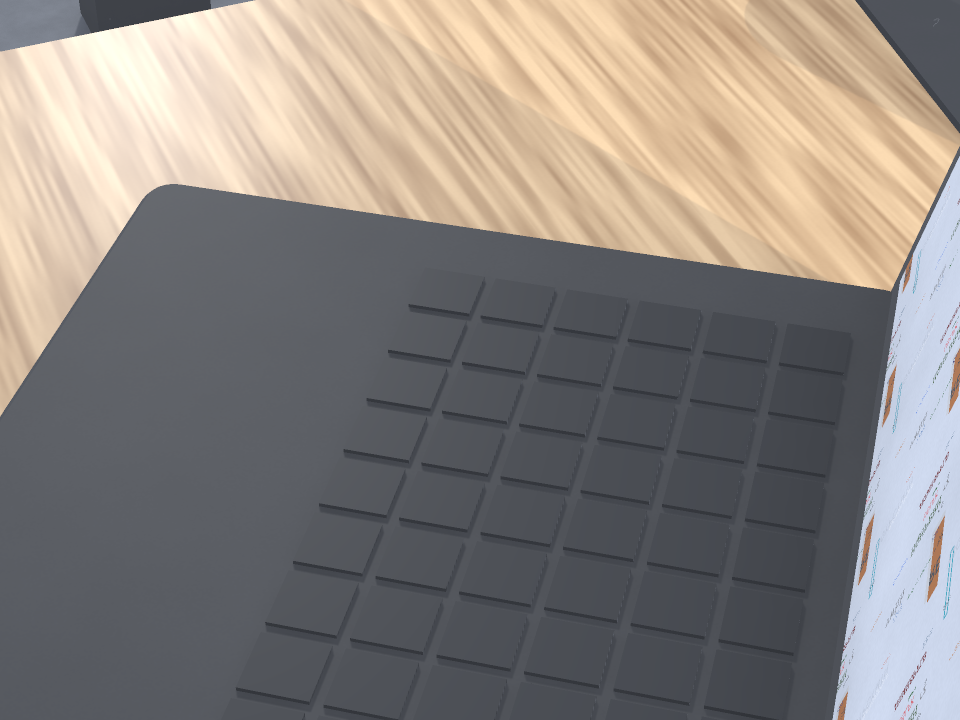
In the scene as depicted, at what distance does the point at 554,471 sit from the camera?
18.78 inches

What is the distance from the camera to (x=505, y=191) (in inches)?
23.10

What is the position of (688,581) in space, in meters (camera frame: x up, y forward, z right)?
(-0.048, 0.450, 0.046)

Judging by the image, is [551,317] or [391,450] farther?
[551,317]

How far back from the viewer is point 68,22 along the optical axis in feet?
7.533

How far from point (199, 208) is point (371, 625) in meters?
0.164

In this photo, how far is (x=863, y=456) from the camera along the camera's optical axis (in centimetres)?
48.3

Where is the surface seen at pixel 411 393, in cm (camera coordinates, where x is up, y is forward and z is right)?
(-0.8, 49.8, -1.7)

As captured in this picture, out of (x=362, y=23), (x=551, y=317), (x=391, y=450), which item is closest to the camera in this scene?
(x=391, y=450)

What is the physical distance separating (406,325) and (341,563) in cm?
8.5

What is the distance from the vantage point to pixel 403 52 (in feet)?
2.117

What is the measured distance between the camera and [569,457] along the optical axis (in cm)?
48.1

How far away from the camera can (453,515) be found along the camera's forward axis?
1.528 feet

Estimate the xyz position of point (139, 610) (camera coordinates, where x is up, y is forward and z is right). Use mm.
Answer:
(-54, 444, -74)

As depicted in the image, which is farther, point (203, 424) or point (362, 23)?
point (362, 23)

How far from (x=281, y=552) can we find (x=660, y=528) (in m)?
0.085

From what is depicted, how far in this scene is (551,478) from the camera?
47.5cm

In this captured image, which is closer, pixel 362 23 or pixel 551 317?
pixel 551 317

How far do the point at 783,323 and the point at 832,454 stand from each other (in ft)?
0.163

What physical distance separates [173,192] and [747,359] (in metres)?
0.167

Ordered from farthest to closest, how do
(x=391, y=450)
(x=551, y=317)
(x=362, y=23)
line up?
(x=362, y=23) → (x=551, y=317) → (x=391, y=450)

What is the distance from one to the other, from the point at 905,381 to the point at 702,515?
0.055 m

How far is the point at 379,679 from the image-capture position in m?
0.428
